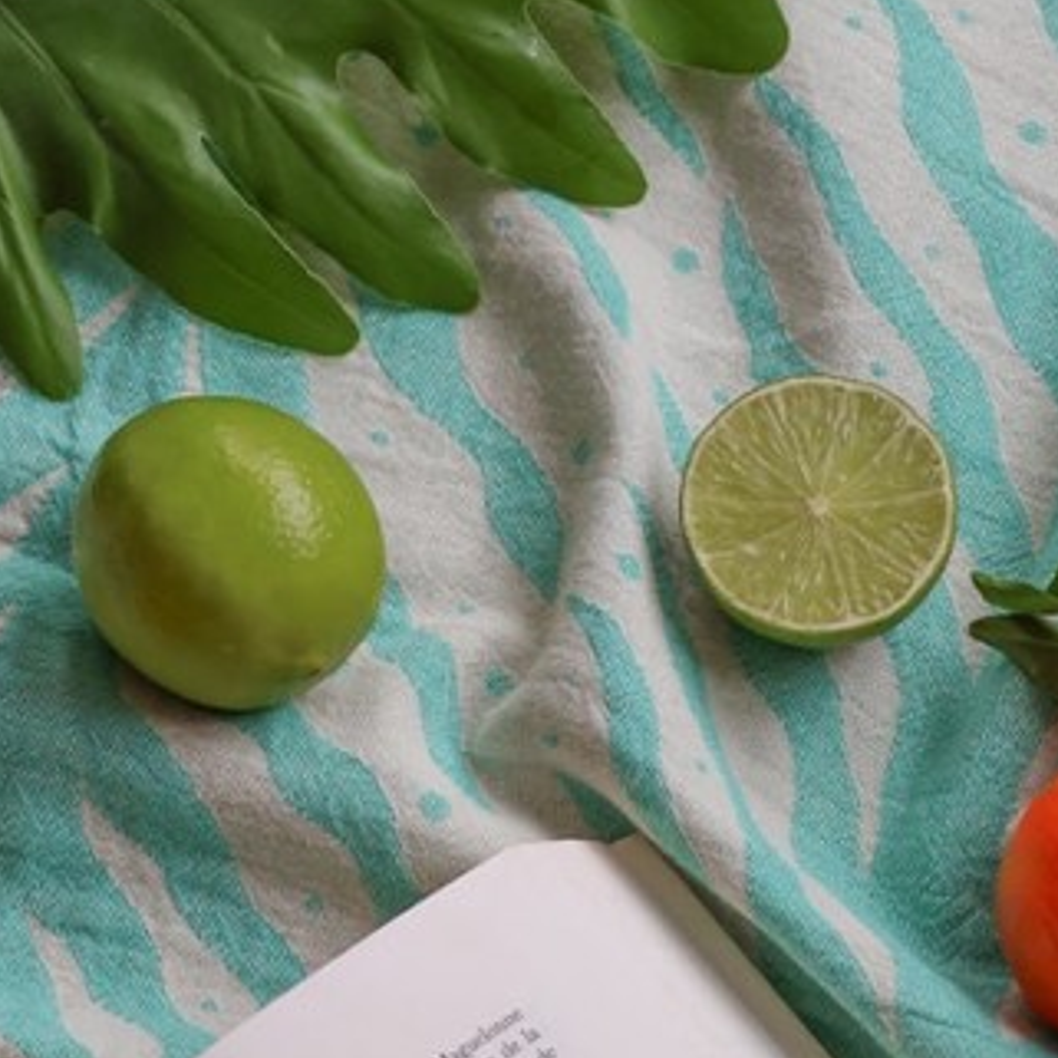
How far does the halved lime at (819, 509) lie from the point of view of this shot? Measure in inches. 34.3 in
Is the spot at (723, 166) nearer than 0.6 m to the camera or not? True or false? false
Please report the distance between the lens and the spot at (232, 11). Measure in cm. 89.6 cm
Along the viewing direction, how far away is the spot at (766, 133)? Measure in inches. 36.1 in
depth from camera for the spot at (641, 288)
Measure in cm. 90.7 cm
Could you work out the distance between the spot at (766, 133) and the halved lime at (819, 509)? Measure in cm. 8.3 cm
